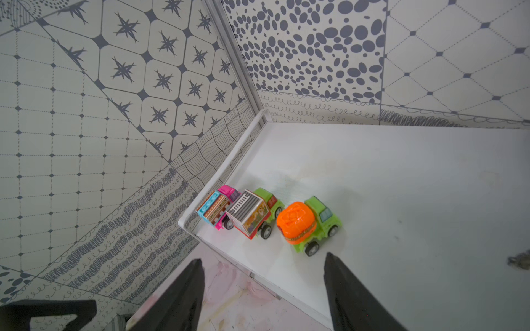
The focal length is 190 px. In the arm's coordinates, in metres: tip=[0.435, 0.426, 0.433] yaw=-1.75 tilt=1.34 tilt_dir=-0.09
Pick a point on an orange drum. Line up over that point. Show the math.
Orange drum: pixel (308, 226)
Where the gripper would land: (297, 311)
Offset right in the image: about 0.022 m
Offset up in the image: about 0.039 m
Image right, in the arm's axes = (cos(yaw), sin(yaw)) = (cos(-1.75), sin(-1.75)) = (-0.178, -0.984)
Image up, in the arm's axes = (-sin(yaw), cos(yaw)) = (0.984, -0.178)
Move = offset right * image right + offset up * image up = 0.022 * (-0.178, -0.984) + 0.039 * (0.984, -0.178) = (0.034, -0.029) m
Target = tip + move = (0.435, 0.426) + (0.034, -0.029) = (0.469, 0.397) m
Length of the move = sqrt(0.034^2 + (-0.029)^2) = 0.045 m
Already lined up (within 0.02 m)? 0.045 >= 0.02, so no
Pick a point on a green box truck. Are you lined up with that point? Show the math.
Green box truck: pixel (252, 214)
Where the gripper would land: (297, 311)
Offset right in the image: about -0.022 m
Offset up in the image: about 0.056 m
Image right, in the arm's axes = (cos(yaw), sin(yaw)) = (cos(-1.75), sin(-1.75)) = (-0.178, -0.984)
Image up, in the arm's axes = (-sin(yaw), cos(yaw)) = (0.984, -0.178)
Move = offset right * image right + offset up * image up = -0.022 * (-0.178, -0.984) + 0.056 * (0.984, -0.178) = (0.059, 0.012) m
Target = tip + move = (0.435, 0.426) + (0.059, 0.012) = (0.494, 0.438) m
Length of the move = sqrt(0.059^2 + 0.012^2) = 0.060 m
Lined up (within 0.02 m)? 0.060 >= 0.02, so no
